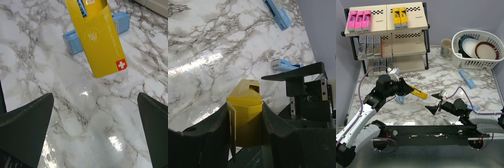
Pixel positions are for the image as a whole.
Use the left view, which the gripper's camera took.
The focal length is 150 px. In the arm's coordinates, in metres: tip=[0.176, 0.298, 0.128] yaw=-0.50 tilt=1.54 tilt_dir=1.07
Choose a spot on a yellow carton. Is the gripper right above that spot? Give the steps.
Yellow carton: at (97, 33)
Going straight down, the gripper lands at: (98, 134)
Gap right in the image ≈ 0.005 m
Gap up in the image ≈ 0.045 m
Image right, in the arm's axes = (cos(yaw), sin(yaw)) = (cos(-0.50), sin(-0.50)) = (0.878, -0.479)
Image up, in the arm's axes = (-sin(yaw), cos(yaw)) = (0.479, 0.878)
Move = gap right × image right + gap up × image up = 0.005 × (0.878, -0.479) + 0.045 × (0.479, 0.878) = (0.026, 0.037) m
Goal = tip + move = (0.176, 0.298) + (0.026, 0.037) = (0.202, 0.335) m
Distance to move = √(0.026² + 0.037²) = 0.045 m
Lined up (within 0.02 m)? 0.045 ≥ 0.02, so no
